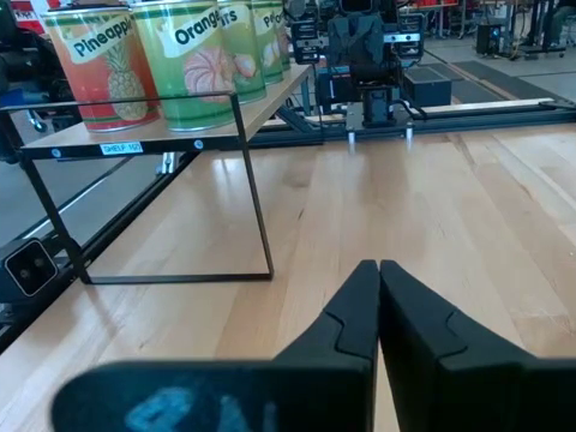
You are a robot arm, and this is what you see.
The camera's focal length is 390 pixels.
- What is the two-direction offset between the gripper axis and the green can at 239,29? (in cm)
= 11.6 to the left and 9.3 up
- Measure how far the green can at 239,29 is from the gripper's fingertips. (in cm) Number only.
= 36.2
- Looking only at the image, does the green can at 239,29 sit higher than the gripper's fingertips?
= yes
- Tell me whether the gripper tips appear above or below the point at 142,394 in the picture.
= above
